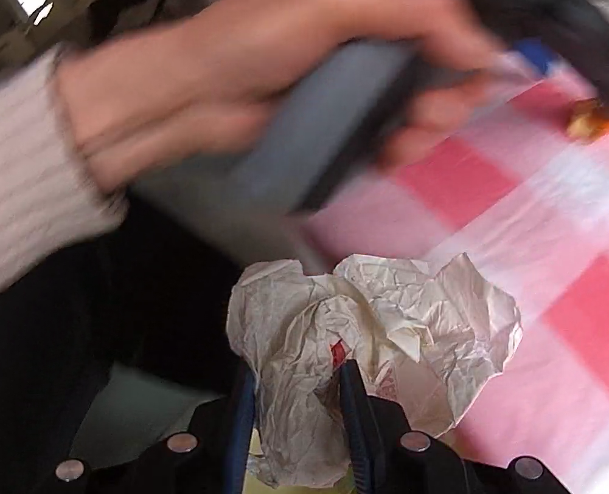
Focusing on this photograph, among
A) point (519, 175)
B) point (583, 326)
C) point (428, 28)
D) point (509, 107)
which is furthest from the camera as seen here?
point (509, 107)

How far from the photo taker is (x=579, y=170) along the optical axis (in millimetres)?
160

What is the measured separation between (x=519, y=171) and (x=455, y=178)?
3.7 centimetres

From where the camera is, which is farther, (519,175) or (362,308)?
(519,175)

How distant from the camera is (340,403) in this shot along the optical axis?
0.336 feet

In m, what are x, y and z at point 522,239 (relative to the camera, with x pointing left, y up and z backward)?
(-0.098, 0.006, -0.149)

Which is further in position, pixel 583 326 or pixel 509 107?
pixel 509 107

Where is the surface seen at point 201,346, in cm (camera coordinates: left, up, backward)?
(8.6, -8.2, -29.8)

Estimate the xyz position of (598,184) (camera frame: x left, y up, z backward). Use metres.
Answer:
(-0.155, 0.038, -0.152)

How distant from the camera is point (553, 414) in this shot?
0.103 m

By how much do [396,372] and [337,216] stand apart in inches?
3.62

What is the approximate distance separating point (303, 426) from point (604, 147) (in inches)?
8.66

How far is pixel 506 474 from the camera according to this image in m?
0.061

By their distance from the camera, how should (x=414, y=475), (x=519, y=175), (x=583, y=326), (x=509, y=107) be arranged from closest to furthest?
(x=414, y=475) < (x=583, y=326) < (x=519, y=175) < (x=509, y=107)

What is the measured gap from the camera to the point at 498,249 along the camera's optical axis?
0.492ft

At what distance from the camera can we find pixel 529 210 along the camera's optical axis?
157 millimetres

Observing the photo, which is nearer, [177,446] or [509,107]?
[177,446]

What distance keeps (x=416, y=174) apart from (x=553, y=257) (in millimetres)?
83

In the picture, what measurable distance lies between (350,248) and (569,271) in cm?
10.3

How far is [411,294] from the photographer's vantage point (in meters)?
0.135

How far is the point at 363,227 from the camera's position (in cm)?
18.0

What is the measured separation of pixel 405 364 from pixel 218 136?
0.322 feet

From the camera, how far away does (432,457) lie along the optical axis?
0.217ft
